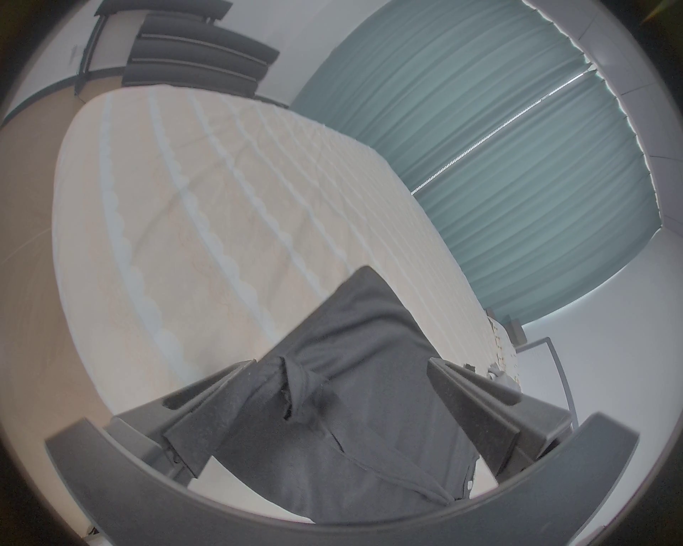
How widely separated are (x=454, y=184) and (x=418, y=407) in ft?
5.177

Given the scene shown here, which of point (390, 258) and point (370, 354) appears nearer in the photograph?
point (370, 354)

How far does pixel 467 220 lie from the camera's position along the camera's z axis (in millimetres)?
1308

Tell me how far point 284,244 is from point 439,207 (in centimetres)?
155.7

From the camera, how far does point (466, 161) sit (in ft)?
3.693

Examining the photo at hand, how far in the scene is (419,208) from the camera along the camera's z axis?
1090mm

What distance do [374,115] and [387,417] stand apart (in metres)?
1.927

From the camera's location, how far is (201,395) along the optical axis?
50 mm

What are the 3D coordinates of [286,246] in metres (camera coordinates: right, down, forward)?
(-0.065, -0.032, 0.212)

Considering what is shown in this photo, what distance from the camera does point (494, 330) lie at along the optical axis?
115.6cm

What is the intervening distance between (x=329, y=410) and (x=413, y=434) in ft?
0.528

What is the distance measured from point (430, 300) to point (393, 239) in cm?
18.7

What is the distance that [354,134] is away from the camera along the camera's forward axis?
1.470 meters

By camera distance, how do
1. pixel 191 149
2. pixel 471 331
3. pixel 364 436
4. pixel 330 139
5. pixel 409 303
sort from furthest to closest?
pixel 471 331
pixel 330 139
pixel 409 303
pixel 191 149
pixel 364 436

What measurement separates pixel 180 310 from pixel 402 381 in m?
0.269

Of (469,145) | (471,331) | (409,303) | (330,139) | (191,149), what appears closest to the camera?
(191,149)

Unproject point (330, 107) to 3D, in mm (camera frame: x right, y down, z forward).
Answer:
(-110, -1645, 1443)

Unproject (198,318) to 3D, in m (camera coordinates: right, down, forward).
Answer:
(-0.110, 0.035, 0.118)

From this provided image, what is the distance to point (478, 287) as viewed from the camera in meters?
1.491

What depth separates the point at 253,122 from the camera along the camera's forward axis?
286 millimetres

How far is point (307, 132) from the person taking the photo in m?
0.446
